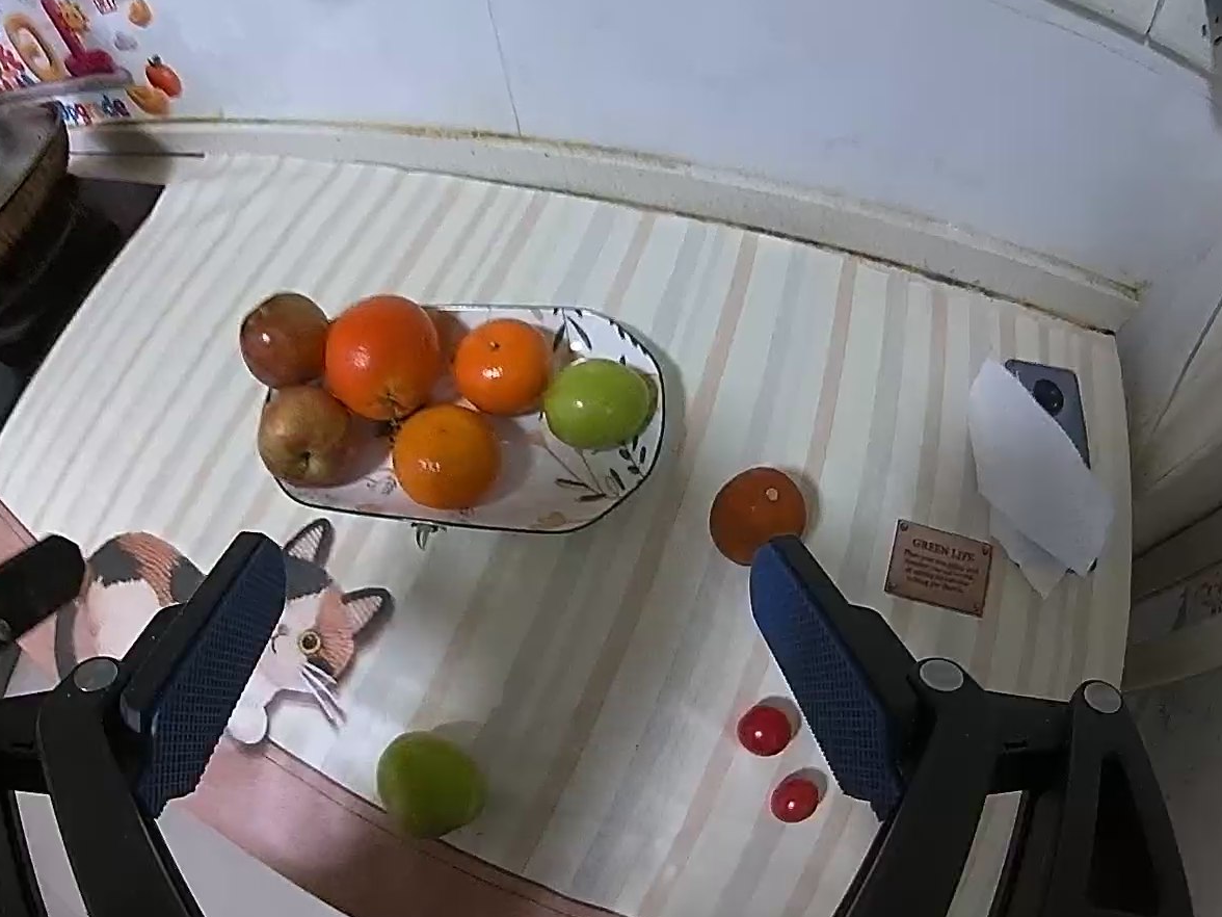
- Would the horizontal pixel coordinate of the centre be smaller than that of the white tissue?
= yes
- Suppose the dark orange tangerine at pixel <760, 515> stays put and the white tissue gets nudged away from it. Seen from the camera, does the white tissue slide left or right?
= right
- If someone meant to list the green apple and the small brown card at pixel <941, 575> from left to right but mistakenly went right to left, which would they name first, the small brown card at pixel <941, 575> or the green apple?
= the small brown card
- Is pulling the small brown card at pixel <941, 575> to the left in the photo a way to move it away from the green apple?
= no
